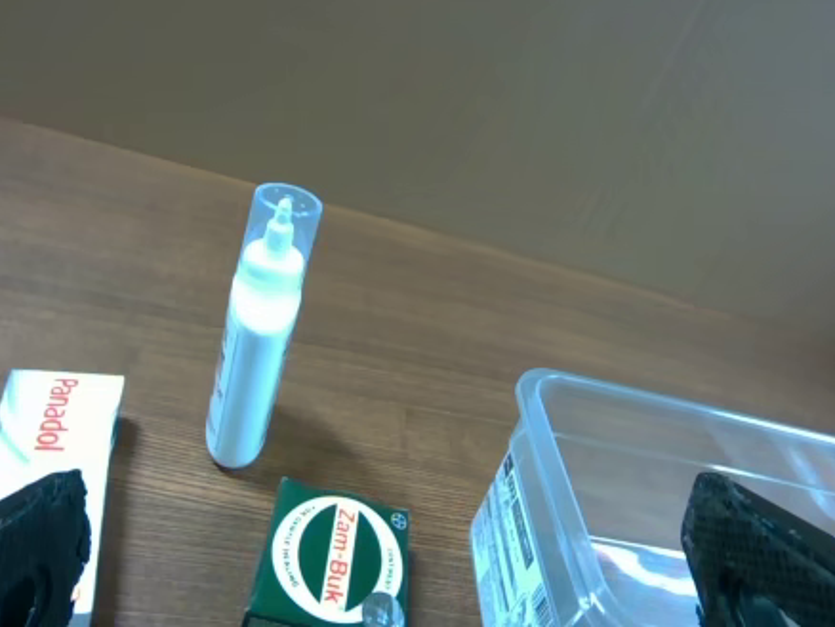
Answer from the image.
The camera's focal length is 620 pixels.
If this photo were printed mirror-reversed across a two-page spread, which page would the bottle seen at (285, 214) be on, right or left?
right
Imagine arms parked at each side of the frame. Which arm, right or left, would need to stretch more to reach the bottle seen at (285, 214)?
right
